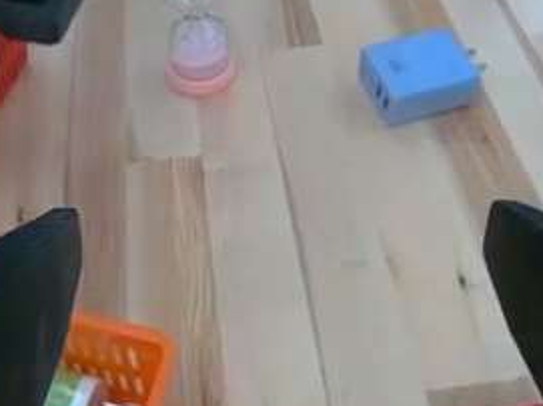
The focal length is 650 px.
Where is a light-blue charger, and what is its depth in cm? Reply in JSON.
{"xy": [419, 79], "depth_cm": 37.3}
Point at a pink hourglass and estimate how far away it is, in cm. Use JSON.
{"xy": [191, 5], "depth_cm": 36.8}
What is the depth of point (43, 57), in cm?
44.1
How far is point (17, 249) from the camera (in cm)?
8.6
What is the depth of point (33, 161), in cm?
38.3
